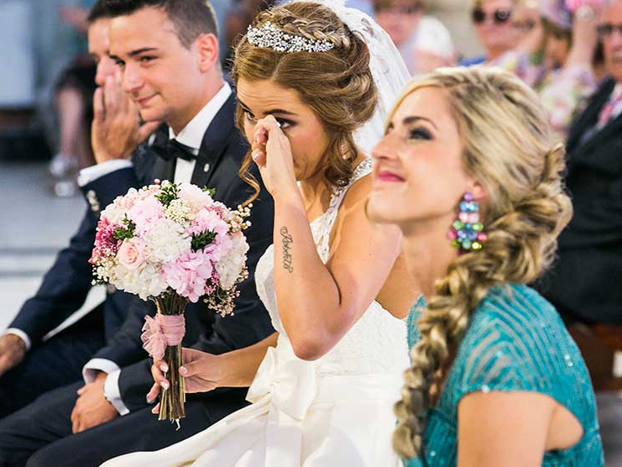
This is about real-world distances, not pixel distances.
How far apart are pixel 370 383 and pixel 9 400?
187cm

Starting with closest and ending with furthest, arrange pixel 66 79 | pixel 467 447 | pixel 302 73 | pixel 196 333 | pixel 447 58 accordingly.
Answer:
pixel 467 447, pixel 302 73, pixel 196 333, pixel 447 58, pixel 66 79

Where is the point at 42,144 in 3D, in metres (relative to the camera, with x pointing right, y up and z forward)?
(-2.74, 0.91, 22.36)

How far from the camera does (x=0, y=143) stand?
2216cm

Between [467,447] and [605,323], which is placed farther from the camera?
[605,323]

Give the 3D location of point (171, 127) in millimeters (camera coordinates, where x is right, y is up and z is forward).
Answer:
(-407, 310, 6405)

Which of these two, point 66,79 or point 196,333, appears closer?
point 196,333

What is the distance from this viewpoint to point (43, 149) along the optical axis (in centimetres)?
2237

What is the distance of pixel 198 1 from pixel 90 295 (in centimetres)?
712

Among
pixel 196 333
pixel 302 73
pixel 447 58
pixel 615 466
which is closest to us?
pixel 302 73

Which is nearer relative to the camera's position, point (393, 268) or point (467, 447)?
point (467, 447)

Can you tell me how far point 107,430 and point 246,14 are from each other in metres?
14.9

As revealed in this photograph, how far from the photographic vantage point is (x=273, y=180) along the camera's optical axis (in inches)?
181

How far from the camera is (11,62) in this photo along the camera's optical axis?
22547 millimetres

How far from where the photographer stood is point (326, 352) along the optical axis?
4.55 metres

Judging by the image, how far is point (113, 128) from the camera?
6601 mm

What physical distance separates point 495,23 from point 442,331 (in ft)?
31.2

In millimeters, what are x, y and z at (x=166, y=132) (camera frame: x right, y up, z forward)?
(-440, 309, 6690)

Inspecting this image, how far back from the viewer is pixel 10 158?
2228cm

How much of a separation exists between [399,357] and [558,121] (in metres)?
6.26

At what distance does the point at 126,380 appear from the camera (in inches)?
219

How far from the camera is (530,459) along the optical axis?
10.7 ft

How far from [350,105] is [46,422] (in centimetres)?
143
